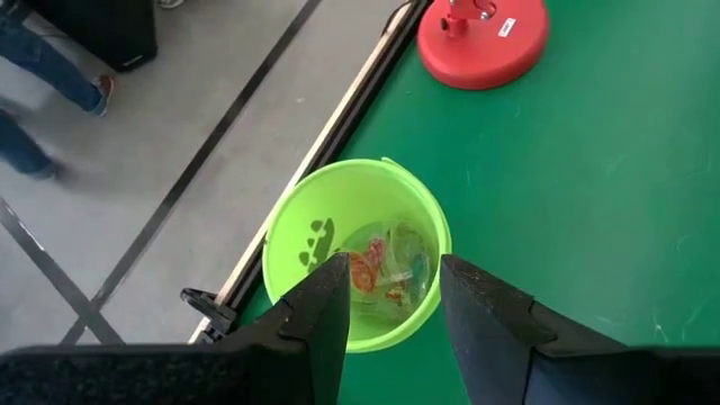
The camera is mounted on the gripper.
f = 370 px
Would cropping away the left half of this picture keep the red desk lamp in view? Yes
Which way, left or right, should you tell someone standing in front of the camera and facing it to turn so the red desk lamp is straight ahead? Left
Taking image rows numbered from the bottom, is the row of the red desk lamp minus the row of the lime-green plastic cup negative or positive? Positive
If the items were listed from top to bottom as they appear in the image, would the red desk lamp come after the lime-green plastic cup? No
